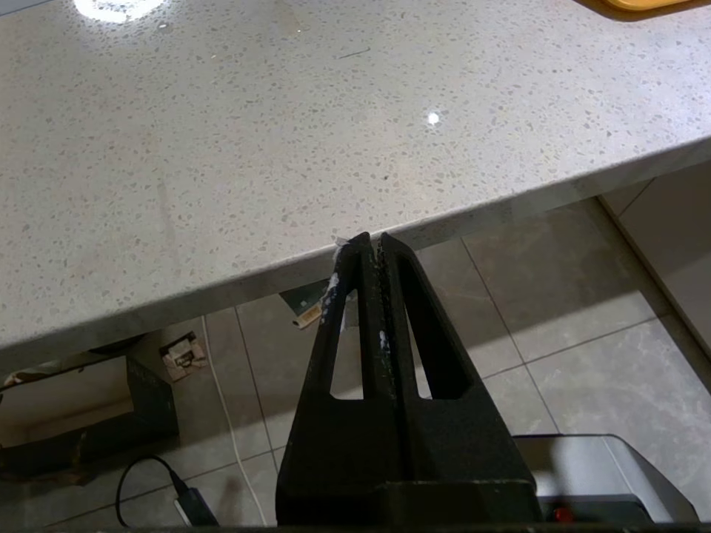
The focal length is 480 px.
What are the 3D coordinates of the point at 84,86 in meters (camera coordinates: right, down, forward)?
(-0.193, -0.128, 0.334)

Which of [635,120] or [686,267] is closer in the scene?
[635,120]

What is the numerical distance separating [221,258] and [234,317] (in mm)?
903

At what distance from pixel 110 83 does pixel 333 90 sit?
0.159 m

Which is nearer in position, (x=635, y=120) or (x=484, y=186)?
(x=484, y=186)

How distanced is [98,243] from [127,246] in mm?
18

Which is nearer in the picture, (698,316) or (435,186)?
(435,186)

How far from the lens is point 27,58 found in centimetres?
34.6

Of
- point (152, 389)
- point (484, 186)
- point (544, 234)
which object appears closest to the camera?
point (484, 186)

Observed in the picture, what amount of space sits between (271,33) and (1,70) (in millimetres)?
198

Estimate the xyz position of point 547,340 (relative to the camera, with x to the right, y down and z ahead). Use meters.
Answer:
(0.446, 0.173, 1.154)

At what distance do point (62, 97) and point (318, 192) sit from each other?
0.652ft

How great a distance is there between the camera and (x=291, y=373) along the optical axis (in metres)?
1.090

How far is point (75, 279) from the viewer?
0.269 m

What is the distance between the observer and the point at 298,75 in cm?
34.6

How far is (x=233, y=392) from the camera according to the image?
1065 mm

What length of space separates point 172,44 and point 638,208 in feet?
3.605

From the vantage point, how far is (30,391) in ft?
2.747

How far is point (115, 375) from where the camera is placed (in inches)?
34.20

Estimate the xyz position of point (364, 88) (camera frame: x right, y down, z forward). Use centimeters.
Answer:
(0.6, -12.6, 34.3)

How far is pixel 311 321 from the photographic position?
1143 millimetres

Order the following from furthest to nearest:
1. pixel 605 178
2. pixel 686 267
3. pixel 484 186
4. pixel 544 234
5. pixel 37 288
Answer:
pixel 544 234
pixel 686 267
pixel 605 178
pixel 484 186
pixel 37 288

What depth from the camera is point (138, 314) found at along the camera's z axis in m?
0.271
